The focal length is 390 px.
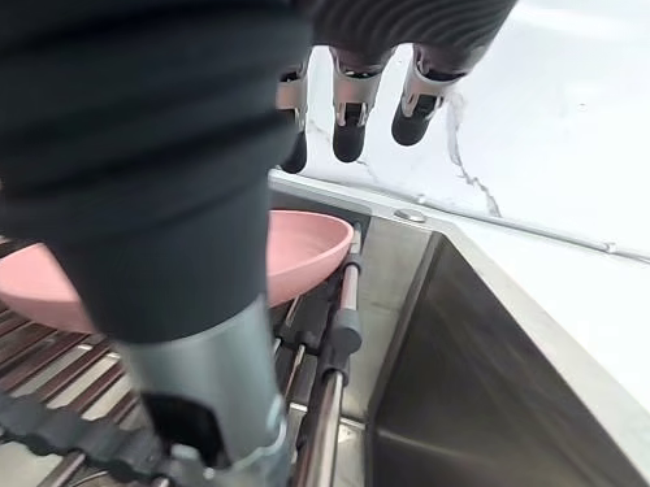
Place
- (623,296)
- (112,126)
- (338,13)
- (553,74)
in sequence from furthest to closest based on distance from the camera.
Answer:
(553,74) → (623,296) → (338,13) → (112,126)

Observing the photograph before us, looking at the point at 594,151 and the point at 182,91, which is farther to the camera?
the point at 594,151

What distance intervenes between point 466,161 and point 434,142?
4.2 cm

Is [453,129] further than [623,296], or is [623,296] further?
[453,129]

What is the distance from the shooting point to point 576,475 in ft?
0.43

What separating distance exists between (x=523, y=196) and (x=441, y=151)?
107mm

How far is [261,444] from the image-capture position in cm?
6.9

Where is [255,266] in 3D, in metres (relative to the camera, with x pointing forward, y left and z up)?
(0.058, 0.010, -0.004)

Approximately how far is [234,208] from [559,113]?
0.49 meters

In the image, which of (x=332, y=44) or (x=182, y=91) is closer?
(x=182, y=91)

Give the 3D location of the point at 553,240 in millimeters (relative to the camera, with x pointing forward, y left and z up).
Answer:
(470, -259, 3)

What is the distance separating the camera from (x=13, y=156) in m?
0.04

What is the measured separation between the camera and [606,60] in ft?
1.41

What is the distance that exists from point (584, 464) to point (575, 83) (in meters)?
0.43

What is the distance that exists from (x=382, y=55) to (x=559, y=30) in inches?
17.26

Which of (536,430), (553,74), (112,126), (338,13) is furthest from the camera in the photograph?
(553,74)

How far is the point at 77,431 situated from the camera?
0.14 m

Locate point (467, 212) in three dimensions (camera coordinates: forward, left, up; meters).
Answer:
(0.475, -0.166, 0.037)

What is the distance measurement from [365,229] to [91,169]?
0.949ft

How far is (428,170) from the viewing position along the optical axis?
0.47m

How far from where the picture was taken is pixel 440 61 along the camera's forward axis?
10.3 cm

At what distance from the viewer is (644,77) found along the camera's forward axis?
1.415 feet

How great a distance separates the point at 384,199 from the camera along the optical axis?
1.534 ft
